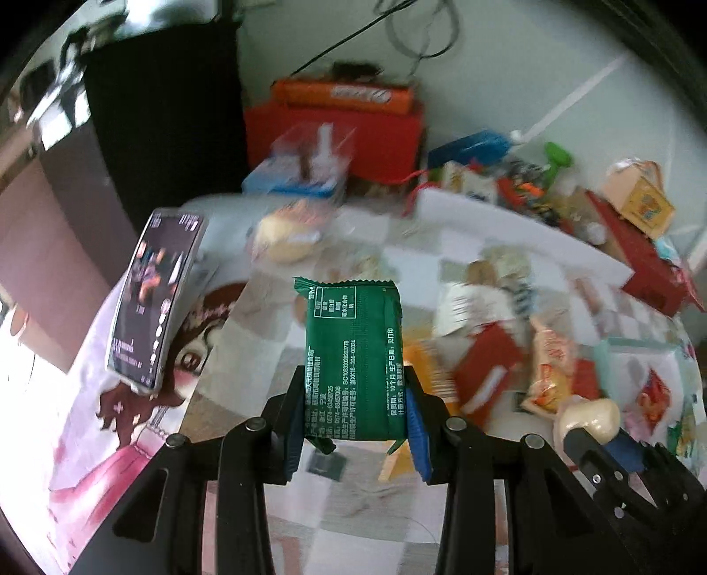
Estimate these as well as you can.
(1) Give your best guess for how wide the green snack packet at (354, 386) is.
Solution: Around 3.9 centimeters, I'd say.
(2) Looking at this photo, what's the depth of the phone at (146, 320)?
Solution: 18.4 centimeters.
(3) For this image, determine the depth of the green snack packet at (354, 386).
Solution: Somewhere near 10.1 centimeters.
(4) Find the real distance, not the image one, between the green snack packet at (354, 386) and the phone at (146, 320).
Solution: It comes to 19.7 centimeters.
